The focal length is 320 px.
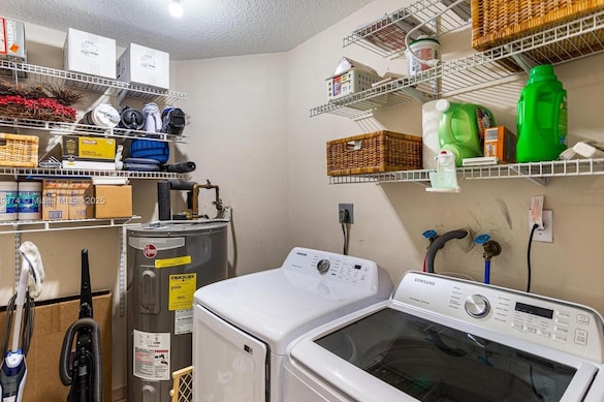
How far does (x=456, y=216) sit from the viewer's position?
144 cm

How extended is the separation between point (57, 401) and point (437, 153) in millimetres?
2405

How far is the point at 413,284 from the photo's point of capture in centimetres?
129

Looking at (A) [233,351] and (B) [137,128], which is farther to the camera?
(B) [137,128]

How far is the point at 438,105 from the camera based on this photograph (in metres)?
1.17

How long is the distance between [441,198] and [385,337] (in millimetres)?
729

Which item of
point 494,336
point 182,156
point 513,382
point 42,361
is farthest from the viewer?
point 182,156

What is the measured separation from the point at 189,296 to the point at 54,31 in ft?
5.96

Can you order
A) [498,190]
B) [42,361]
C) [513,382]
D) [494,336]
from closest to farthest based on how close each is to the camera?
[513,382] → [494,336] → [498,190] → [42,361]

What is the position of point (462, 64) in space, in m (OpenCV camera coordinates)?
(0.54, -0.46, 1.09)

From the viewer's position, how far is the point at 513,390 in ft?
2.58

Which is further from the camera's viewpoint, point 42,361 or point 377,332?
point 42,361

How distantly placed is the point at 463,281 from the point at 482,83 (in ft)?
2.70

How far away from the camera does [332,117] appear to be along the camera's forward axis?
2064 mm

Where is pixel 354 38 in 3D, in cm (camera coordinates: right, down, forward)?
(25, -78, 155)

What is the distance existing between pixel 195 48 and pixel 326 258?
1705 mm

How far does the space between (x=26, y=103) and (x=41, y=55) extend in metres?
0.53

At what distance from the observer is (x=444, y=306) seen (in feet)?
3.87

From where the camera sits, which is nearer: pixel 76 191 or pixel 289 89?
pixel 76 191

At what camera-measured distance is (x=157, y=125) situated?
6.76ft

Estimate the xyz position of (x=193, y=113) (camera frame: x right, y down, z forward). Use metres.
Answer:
(-0.80, -0.64, 2.38)

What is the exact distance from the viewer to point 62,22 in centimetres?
191

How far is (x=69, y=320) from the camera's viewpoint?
6.29ft
